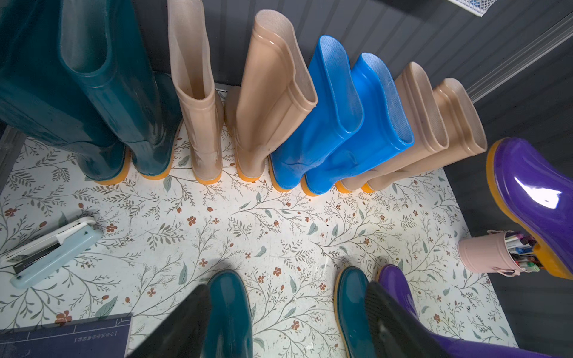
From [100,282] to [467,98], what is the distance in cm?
69.9

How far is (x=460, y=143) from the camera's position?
0.33 meters

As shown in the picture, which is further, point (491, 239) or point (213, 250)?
point (491, 239)

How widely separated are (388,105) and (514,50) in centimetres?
62.1

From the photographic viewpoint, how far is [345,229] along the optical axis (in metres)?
0.50

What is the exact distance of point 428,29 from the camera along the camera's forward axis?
0.50m

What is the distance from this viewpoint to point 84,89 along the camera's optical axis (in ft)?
0.58

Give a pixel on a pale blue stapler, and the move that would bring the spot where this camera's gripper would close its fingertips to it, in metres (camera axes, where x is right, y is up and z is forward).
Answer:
(52, 251), offset (-0.341, -0.049, 0.197)

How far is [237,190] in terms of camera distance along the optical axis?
1.466 feet

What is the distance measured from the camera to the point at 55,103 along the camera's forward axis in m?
0.19

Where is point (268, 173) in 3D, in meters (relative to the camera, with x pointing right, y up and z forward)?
(-0.043, 0.011, 0.489)

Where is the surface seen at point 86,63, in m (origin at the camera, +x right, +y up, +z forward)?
(-0.178, 0.097, 0.179)

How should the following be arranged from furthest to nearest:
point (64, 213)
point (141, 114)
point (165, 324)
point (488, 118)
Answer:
point (488, 118)
point (64, 213)
point (141, 114)
point (165, 324)

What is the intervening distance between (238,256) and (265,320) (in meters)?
0.12

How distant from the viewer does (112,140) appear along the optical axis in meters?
0.31

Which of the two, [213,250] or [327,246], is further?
[327,246]

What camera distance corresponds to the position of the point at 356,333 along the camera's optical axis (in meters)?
0.36

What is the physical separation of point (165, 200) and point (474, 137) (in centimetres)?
56.2
